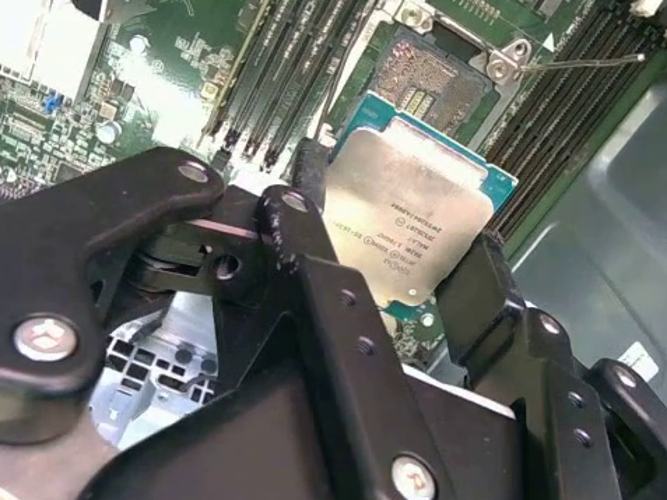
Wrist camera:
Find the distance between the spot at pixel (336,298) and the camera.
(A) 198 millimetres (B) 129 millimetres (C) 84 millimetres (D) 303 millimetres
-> C
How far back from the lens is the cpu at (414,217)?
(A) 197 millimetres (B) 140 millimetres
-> B
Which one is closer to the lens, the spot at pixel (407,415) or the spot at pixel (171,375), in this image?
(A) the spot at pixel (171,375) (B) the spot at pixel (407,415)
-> B
